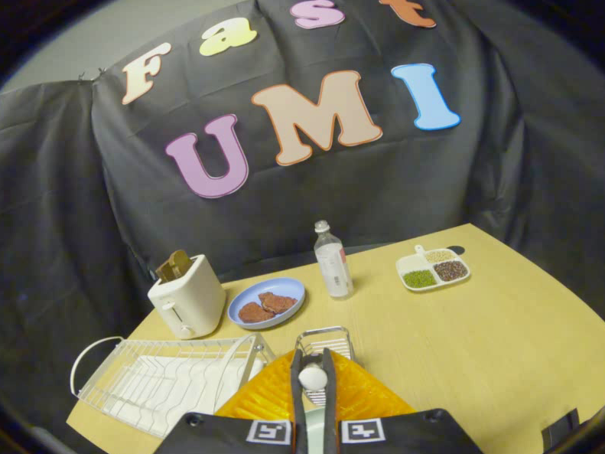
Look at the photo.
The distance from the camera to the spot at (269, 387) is 8.8 centimeters.
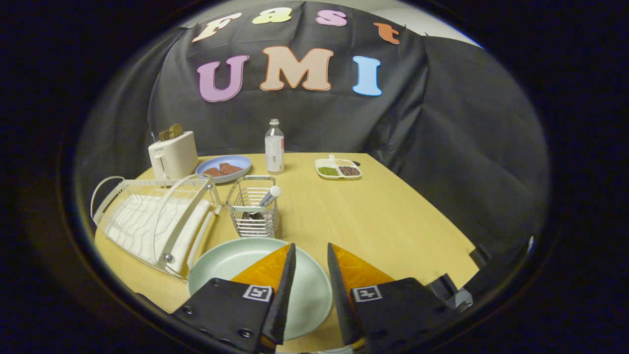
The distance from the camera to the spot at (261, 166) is 58.0 centimeters.
